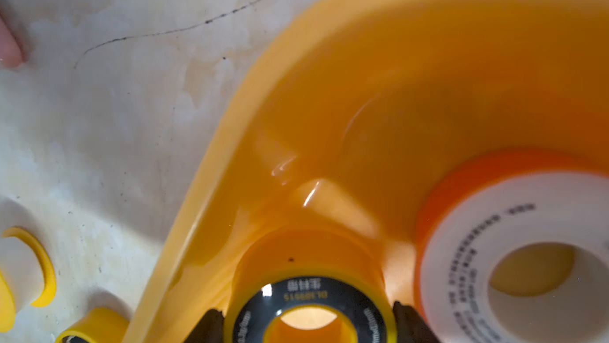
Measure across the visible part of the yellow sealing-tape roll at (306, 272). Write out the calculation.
Physical size: about 4.8 cm
Edge pixels: (226, 316), (394, 322)
Size in pixels = sqrt((394 - 226)^2 + (322 - 316)^2) = 168 px
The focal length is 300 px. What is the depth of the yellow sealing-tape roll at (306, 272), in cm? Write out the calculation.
Depth = focal length * physical size / size in pixels = 300 * 4.8 / 168 = 8.6 cm
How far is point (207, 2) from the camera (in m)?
0.13
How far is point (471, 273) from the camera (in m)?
0.09
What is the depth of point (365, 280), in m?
0.08
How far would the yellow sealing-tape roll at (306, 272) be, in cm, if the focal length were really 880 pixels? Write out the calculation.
Depth = focal length * physical size / size in pixels = 880 * 4.8 / 168 = 25.1 cm
